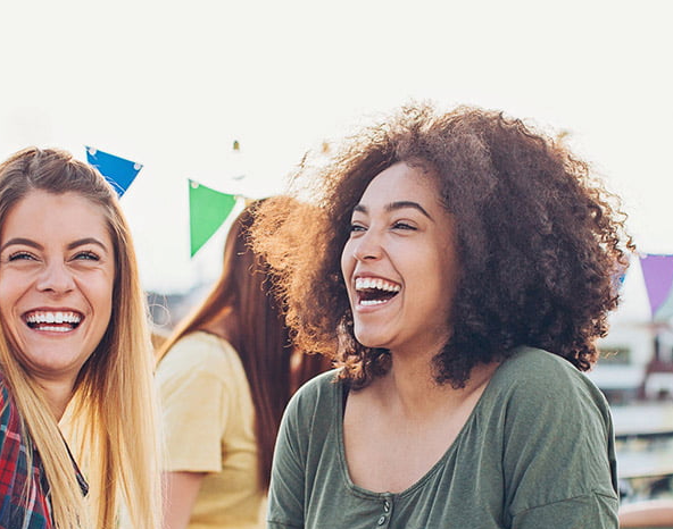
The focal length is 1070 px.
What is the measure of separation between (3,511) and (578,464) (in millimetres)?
781

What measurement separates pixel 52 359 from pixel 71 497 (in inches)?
9.3

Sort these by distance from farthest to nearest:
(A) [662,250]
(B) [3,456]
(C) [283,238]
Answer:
(A) [662,250] → (C) [283,238] → (B) [3,456]

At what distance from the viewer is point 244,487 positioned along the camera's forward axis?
2525mm

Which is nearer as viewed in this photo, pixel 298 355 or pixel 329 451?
pixel 329 451

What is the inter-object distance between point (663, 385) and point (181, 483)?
41.8 meters

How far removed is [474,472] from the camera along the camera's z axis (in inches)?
60.3

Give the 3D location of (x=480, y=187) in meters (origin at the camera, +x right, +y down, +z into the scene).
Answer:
(0.22, -0.12, 1.70)

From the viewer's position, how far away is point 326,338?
198 centimetres

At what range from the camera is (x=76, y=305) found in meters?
1.76

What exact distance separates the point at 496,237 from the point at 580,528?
0.47m

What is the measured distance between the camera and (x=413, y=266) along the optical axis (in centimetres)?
169

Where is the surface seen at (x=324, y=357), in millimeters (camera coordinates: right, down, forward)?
(-30, 232, 2679)

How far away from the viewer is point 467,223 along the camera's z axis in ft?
5.56

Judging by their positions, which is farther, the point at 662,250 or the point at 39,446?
the point at 662,250

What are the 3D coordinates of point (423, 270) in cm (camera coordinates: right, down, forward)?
(13, 1, 169)

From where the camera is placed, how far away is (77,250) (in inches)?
70.6

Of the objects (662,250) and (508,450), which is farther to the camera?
(662,250)

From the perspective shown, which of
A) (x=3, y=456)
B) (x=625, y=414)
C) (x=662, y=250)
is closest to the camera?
(x=3, y=456)

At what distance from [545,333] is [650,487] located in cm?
385

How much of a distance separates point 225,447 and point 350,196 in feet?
2.79

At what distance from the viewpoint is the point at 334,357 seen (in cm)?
195

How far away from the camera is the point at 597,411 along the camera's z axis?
5.29ft
